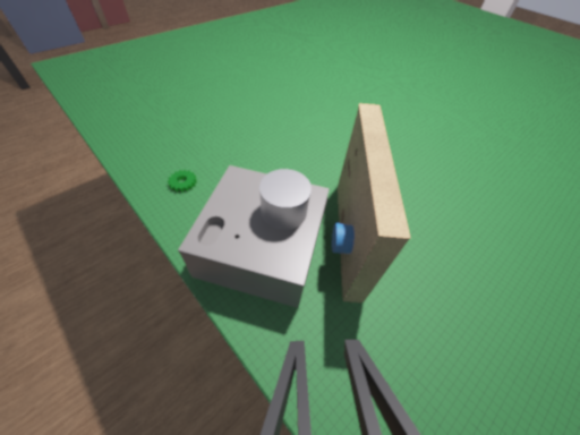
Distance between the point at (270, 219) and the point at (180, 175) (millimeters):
207 millimetres
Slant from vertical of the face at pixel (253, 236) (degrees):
90°
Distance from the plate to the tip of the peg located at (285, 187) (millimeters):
41 millimetres
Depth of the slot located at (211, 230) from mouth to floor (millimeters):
12 millimetres
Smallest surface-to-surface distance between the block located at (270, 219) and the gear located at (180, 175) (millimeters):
66 millimetres
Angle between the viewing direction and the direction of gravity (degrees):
37°
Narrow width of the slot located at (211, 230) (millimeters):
22 millimetres
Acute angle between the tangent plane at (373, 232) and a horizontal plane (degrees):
89°
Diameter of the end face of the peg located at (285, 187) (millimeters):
55 millimetres
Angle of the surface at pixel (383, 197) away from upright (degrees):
90°
